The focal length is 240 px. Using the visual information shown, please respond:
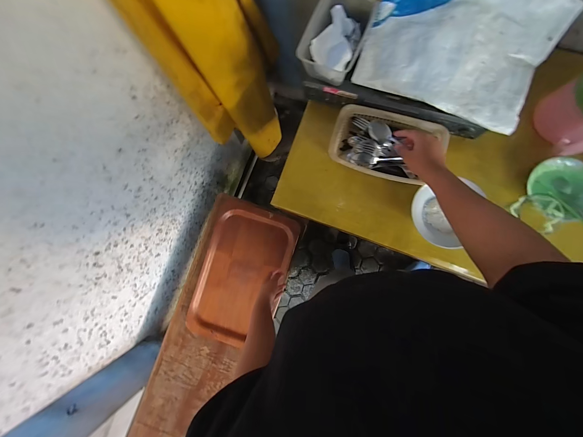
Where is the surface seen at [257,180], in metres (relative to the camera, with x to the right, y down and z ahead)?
(-0.212, -0.237, 1.526)

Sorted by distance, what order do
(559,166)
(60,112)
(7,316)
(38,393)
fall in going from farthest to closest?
(38,393) > (559,166) > (7,316) > (60,112)

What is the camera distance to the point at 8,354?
535mm

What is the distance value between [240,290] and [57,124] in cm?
69.0

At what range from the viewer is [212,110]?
762 mm

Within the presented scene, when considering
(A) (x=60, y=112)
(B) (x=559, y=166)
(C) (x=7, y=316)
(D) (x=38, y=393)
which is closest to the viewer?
(A) (x=60, y=112)

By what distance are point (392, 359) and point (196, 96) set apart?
2.519 ft

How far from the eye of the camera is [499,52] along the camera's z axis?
1.652 feet

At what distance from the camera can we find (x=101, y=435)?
0.793 meters

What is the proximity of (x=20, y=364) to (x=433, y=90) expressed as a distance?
1106mm

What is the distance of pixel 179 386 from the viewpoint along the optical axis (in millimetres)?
951

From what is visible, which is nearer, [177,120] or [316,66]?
[316,66]

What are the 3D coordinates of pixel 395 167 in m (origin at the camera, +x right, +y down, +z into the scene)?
(0.261, -0.128, 0.616)

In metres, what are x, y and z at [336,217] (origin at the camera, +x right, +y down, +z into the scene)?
(0.119, -0.001, 0.641)

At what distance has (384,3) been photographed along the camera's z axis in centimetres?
50.5

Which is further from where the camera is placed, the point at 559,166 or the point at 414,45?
the point at 559,166

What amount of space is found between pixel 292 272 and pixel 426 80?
114.4cm

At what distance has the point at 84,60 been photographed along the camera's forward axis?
46.1cm

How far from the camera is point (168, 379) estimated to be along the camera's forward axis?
37.52 inches

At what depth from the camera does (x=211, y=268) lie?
94.0 centimetres

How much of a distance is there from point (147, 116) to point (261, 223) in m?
0.473

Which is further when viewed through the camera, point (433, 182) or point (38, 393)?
point (38, 393)

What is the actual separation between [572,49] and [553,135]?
0.774ft
